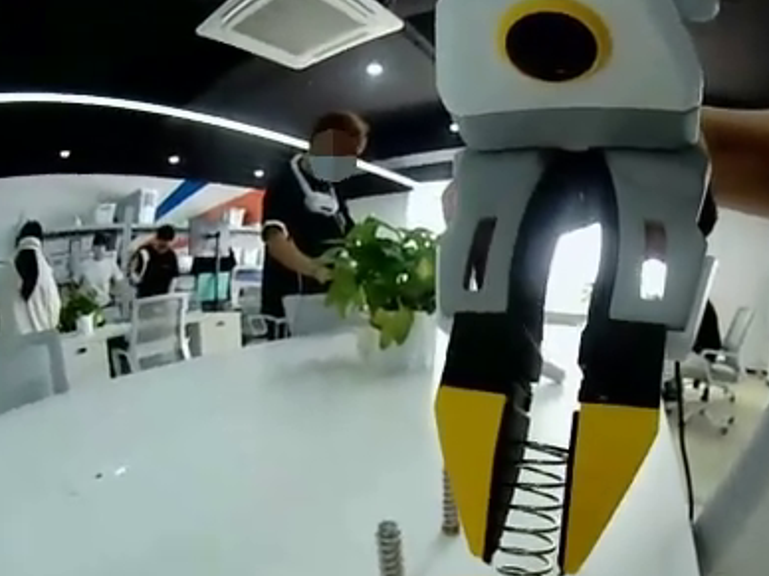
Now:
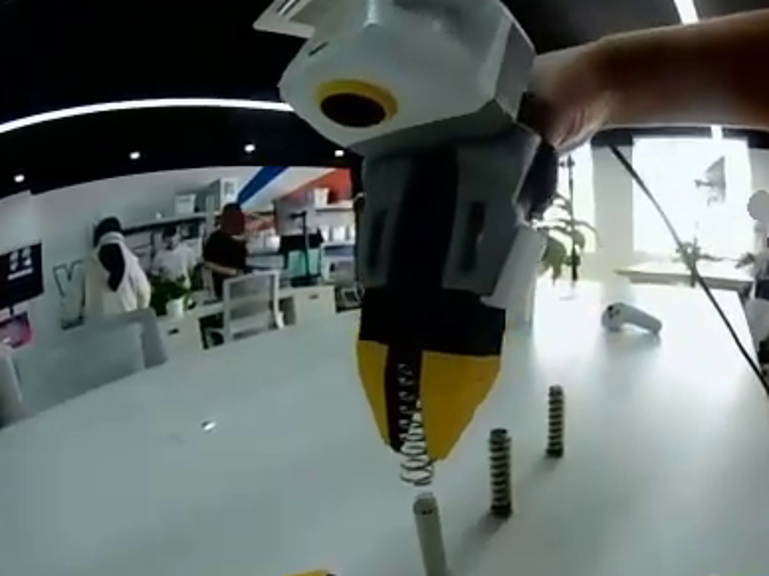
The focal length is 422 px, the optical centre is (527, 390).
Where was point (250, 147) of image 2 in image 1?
[174, 158]
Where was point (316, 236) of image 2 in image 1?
[228, 259]
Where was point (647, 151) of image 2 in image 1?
hidden
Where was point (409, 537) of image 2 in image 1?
out of view
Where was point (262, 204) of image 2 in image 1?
[179, 221]
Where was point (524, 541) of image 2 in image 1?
out of view
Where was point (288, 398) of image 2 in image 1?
[181, 449]
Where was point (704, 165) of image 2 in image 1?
hidden
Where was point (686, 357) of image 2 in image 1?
hidden
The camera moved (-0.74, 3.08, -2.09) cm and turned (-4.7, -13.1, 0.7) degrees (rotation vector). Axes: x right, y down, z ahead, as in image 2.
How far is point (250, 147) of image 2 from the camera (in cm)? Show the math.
Same point in image 1: (174, 158)
Lens distortion: too large to triangulate
Estimated depth ≈ 377.6 cm
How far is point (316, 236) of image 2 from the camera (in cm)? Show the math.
Same point in image 1: (228, 259)
Lens distortion: too large to triangulate
Estimated depth ≈ 378.9 cm
